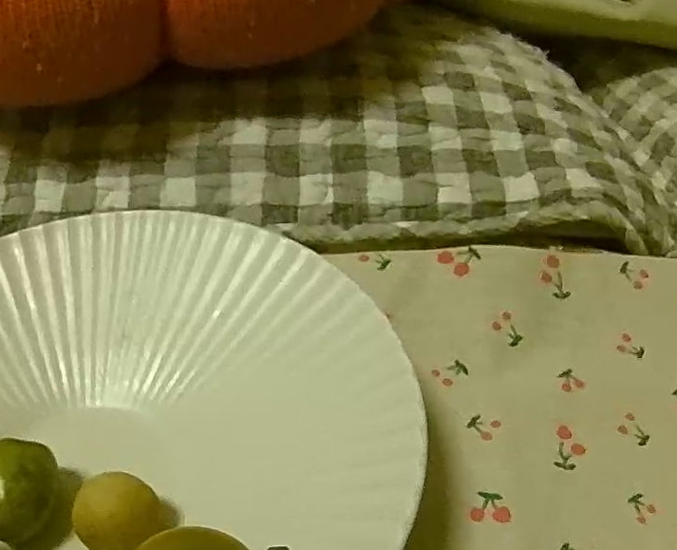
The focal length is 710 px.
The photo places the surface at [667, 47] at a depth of 44.9 centimeters.
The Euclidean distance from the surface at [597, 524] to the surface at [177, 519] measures 13.8 centimeters.
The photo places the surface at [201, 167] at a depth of 31.7 centimeters.
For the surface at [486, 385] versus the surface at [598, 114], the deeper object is the surface at [598, 114].
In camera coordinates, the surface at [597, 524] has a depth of 21.4 centimeters.
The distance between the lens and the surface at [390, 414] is 20.1 centimeters.
